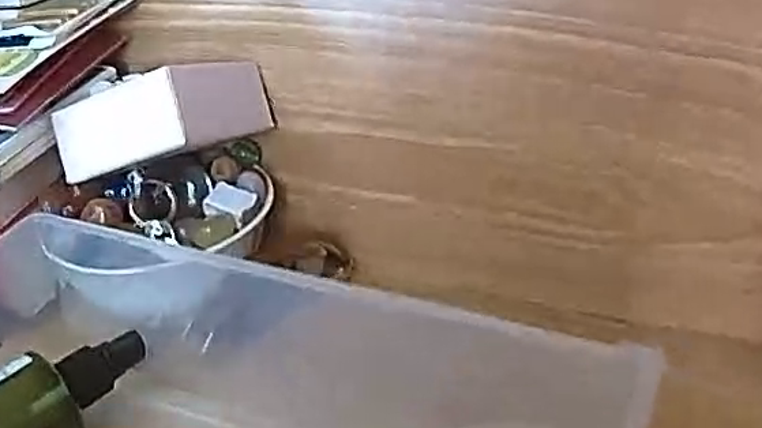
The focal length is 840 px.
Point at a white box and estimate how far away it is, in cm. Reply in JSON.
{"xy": [181, 108], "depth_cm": 33.1}
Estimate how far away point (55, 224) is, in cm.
33.6
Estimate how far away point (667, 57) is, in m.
0.301
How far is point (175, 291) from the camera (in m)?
0.324
